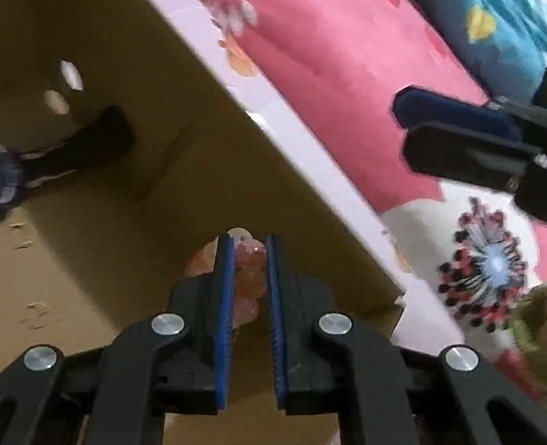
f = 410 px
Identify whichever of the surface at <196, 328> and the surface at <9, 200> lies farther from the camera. the surface at <9, 200>
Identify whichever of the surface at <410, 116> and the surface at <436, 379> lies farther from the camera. the surface at <410, 116>
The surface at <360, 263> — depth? 6.0 inches
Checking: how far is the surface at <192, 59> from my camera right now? 5.4 inches
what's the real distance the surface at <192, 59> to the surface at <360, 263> 3.8 inches
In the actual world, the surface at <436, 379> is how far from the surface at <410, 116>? 4.3 inches
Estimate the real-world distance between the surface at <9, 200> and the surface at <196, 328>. 5.8 inches
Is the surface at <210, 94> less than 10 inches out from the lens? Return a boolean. true
